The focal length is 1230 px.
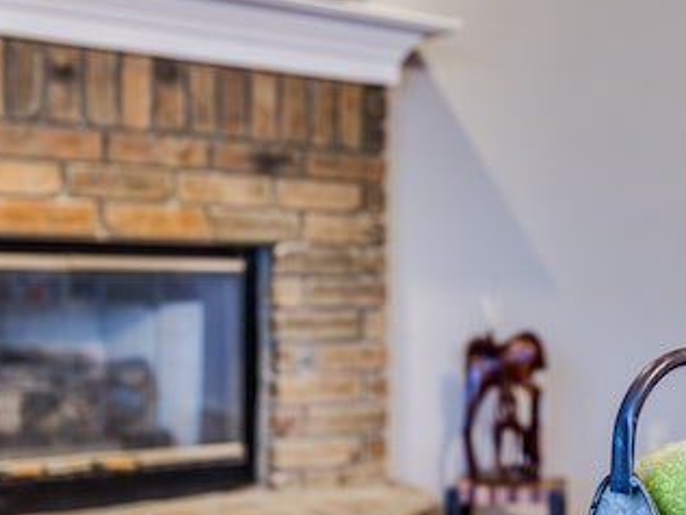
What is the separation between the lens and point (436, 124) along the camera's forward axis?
10.3 feet

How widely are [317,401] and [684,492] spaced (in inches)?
82.1

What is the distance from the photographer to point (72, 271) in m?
2.72

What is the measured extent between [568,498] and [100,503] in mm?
1307

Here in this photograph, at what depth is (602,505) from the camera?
0.84m

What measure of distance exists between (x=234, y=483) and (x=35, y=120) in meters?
0.93

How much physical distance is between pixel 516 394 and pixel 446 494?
437 millimetres

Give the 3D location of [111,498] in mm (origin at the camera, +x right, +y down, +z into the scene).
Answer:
(-502, 525, 2715)

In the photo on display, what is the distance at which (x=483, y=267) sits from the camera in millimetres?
3200

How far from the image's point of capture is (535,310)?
329cm

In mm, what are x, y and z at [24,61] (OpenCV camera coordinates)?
(-637, -392, 2579)

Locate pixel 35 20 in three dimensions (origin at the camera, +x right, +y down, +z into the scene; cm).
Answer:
(-61, -47, 257)

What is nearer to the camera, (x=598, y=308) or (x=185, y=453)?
(x=185, y=453)

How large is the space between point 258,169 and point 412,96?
48cm

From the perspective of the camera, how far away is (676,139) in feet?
11.8

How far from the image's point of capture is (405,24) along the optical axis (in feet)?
9.51

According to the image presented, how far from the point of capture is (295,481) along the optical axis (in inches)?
114

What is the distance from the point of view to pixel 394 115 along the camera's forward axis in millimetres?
3084

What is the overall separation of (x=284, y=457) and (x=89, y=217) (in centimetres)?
71

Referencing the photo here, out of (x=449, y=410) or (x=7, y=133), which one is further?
(x=449, y=410)

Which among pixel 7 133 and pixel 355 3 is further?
pixel 355 3
